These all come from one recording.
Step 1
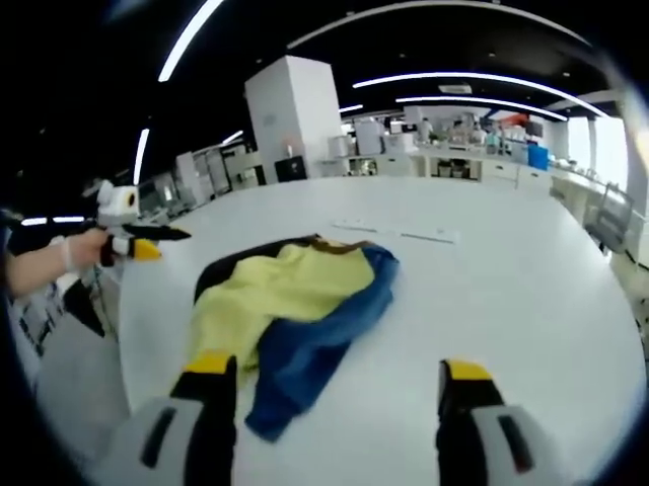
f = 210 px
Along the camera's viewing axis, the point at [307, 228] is 0.55 meters out.
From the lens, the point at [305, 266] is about 0.37 meters away.
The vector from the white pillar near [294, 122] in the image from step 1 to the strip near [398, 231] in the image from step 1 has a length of 2.81 meters.
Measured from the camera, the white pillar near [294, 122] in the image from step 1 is 2.46 meters away.
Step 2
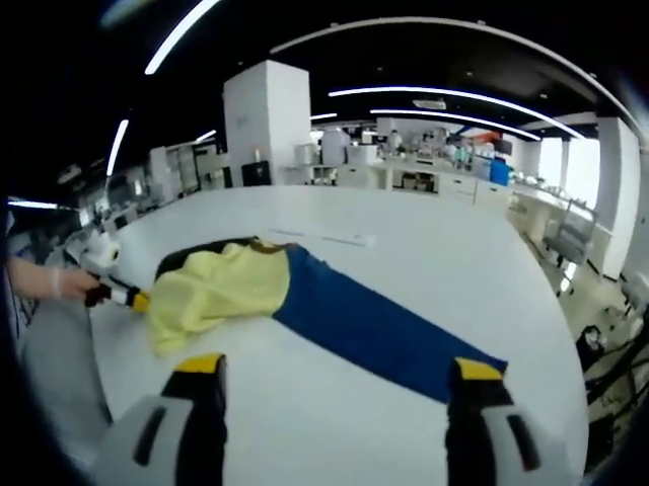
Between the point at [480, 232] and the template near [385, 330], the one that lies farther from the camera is the point at [480, 232].
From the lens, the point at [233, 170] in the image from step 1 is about 5.33 meters away.
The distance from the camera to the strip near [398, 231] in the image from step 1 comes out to 0.44 meters.
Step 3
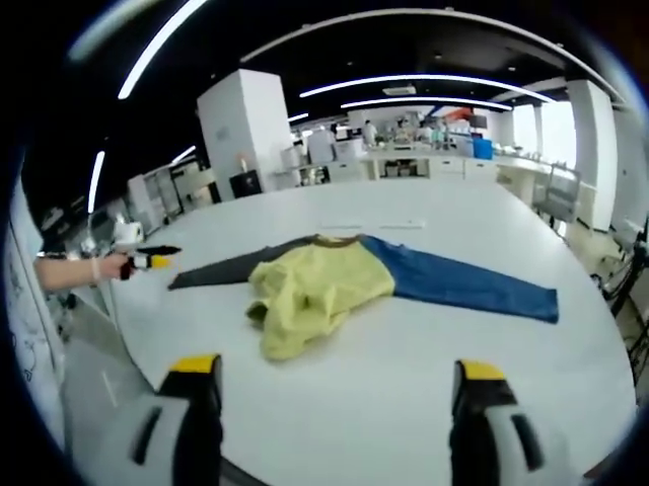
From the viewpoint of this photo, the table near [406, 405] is 0.18 meters away.
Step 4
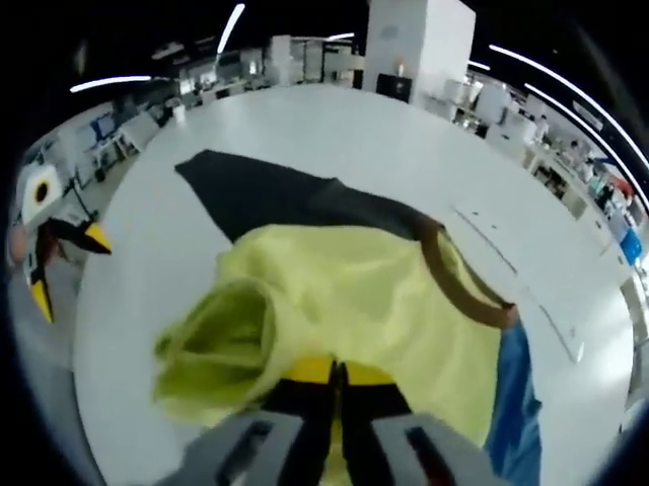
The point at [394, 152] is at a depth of 0.36 meters.
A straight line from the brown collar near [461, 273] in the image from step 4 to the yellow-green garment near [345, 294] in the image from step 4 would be 0.12 meters long.
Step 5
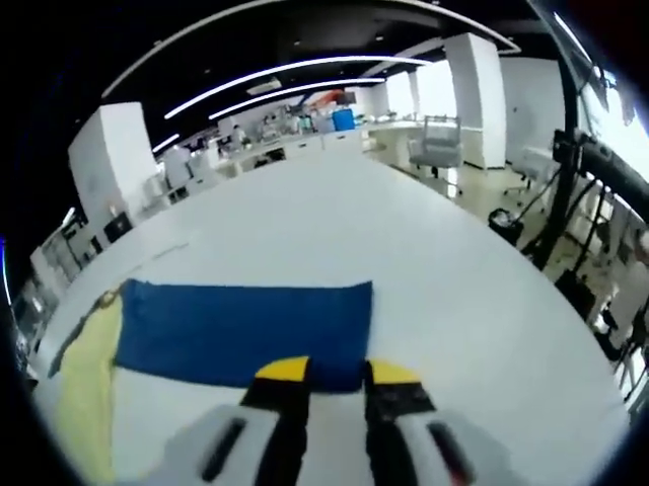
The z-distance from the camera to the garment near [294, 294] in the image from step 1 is 0.29 meters.
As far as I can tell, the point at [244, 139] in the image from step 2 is 2.71 meters from the camera.
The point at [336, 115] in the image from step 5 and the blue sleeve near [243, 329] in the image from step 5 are 2.57 meters apart.
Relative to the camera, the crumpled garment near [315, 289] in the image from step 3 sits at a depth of 0.32 meters.
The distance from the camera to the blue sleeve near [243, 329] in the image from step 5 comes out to 0.17 meters.
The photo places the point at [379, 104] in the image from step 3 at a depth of 5.00 meters.
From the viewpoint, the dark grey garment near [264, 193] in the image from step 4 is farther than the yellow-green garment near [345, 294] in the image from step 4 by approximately 0.09 meters.
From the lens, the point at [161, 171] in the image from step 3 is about 4.07 meters away.
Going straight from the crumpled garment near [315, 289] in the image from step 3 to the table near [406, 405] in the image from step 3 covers 0.21 meters.
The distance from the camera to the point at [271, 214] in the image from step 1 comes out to 0.74 meters.
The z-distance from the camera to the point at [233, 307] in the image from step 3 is 0.37 meters.
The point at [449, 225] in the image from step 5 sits 0.24 meters from the camera.
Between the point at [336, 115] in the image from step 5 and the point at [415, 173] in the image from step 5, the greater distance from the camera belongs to the point at [415, 173] in the image from step 5.
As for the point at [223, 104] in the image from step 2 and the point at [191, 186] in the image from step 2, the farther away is the point at [191, 186] in the image from step 2.
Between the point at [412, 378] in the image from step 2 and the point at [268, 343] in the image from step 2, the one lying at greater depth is the point at [268, 343] in the image from step 2.
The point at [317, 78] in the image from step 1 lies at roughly 2.38 meters from the camera.
